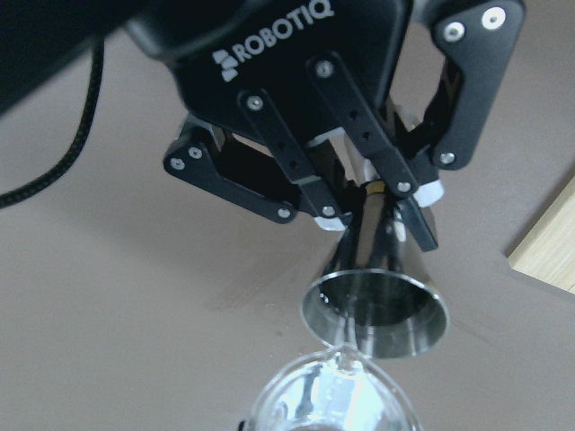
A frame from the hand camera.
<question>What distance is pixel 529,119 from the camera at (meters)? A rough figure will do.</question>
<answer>0.37</answer>
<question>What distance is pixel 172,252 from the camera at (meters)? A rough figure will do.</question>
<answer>0.52</answer>
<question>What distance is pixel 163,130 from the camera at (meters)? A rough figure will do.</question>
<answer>0.44</answer>
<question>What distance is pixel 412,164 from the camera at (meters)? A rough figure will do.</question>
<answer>0.15</answer>
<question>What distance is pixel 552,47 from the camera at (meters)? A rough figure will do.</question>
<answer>0.34</answer>
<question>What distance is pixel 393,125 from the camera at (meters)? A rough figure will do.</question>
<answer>0.15</answer>
